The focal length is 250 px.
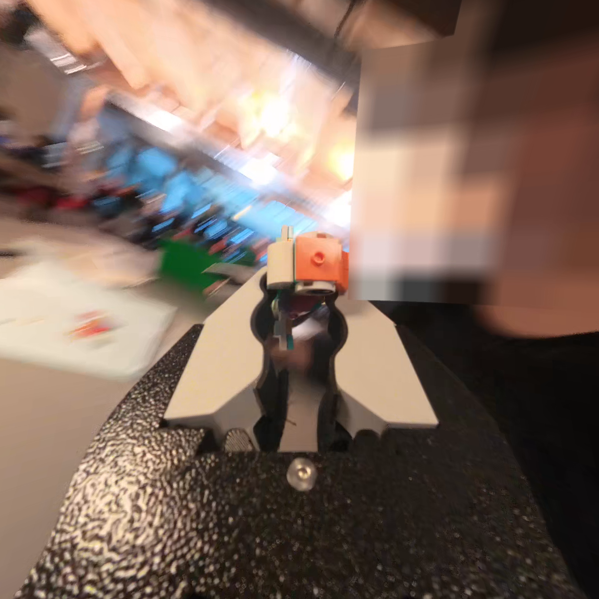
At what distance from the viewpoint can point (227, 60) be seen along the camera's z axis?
3930 millimetres

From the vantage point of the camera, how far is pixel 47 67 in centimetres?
466.6

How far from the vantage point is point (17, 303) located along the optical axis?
0.273 metres

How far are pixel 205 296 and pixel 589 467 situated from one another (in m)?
0.647

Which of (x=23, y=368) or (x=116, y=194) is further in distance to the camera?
(x=116, y=194)

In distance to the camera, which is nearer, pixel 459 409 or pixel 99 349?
pixel 459 409

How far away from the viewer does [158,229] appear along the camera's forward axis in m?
4.554

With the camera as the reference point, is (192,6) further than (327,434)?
Yes

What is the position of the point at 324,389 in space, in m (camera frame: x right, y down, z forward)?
(0.042, 0.154, 0.430)

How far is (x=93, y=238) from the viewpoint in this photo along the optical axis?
69.3 cm

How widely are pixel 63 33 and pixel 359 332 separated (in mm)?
7728

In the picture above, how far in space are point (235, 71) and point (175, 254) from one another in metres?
4.931

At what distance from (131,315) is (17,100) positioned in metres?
7.302

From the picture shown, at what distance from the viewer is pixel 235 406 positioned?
0.067m

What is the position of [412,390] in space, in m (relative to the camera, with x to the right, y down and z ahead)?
(0.032, 0.025, 0.070)

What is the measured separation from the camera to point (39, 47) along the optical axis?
4.517 meters

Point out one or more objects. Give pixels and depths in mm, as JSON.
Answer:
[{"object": "part-built lego model", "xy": [308, 262], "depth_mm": 92}]

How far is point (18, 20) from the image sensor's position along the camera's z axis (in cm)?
204.0
